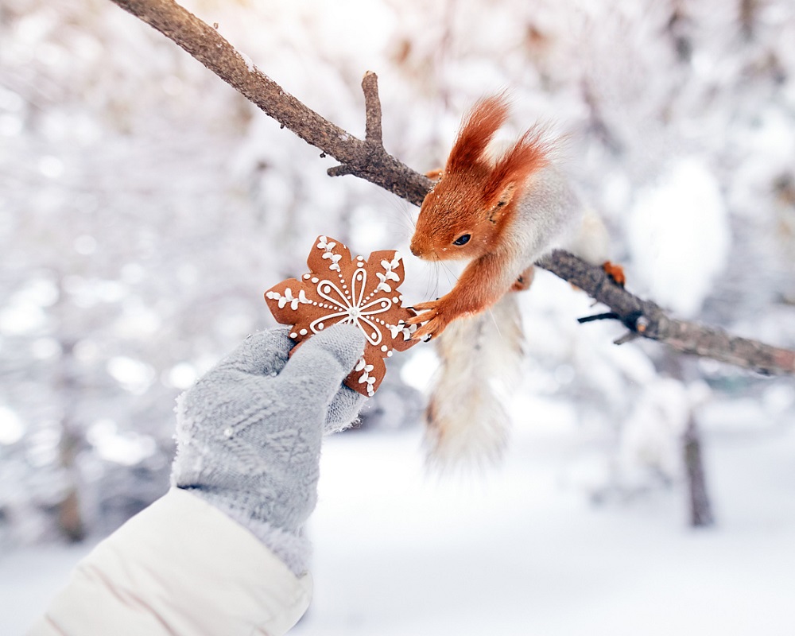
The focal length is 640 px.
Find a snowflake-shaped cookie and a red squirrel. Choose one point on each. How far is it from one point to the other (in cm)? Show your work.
Snowflake-shaped cookie: at (349, 304), depth ≈ 42.6 cm
Red squirrel: at (498, 264), depth ≈ 41.3 cm
Offset across the image ≈ 10.1 cm
Depth offset = 42.6 - 41.3 = 1.3 cm
Total distance = √(offset across the image² + depth offset²) = √(10.1² + 1.3²) = 10.2 cm
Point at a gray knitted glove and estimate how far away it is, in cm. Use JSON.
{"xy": [266, 432], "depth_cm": 33.8}
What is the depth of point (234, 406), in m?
0.34
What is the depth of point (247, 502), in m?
0.33
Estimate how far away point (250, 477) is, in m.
0.33
